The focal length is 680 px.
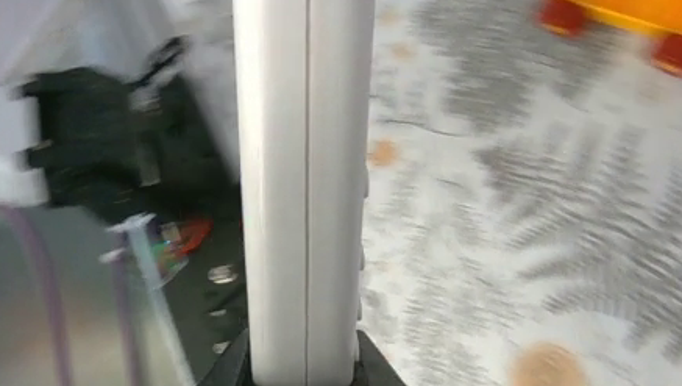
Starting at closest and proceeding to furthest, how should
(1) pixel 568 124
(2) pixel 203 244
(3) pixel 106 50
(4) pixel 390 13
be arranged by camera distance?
(1) pixel 568 124, (4) pixel 390 13, (2) pixel 203 244, (3) pixel 106 50

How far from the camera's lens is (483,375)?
377mm

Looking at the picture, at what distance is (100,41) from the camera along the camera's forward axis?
66.0cm

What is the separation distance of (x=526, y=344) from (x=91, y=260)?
399mm

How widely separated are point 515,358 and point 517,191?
3.68 inches

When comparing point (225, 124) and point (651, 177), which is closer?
point (651, 177)

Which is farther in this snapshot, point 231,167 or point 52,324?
point 52,324

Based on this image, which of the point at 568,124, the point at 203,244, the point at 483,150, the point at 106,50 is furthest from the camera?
the point at 106,50

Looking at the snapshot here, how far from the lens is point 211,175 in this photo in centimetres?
51.1

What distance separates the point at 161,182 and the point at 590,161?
277mm

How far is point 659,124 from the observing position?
355 mm

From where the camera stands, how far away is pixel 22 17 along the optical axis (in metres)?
0.716

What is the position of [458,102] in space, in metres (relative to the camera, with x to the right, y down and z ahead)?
(0.071, -0.054, 0.423)

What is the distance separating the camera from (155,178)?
0.458 meters

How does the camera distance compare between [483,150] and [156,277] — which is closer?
[483,150]

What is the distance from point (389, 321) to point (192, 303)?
17.4 cm

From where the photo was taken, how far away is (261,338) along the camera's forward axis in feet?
0.326

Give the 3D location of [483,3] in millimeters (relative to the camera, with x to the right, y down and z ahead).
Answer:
(85, -113, 427)

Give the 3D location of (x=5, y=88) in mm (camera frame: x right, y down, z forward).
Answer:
(-208, -64, 414)

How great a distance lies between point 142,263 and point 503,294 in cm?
31.3

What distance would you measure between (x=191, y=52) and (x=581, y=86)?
0.329 m

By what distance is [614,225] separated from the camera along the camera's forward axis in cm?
35.6

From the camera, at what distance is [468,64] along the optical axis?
42.4cm
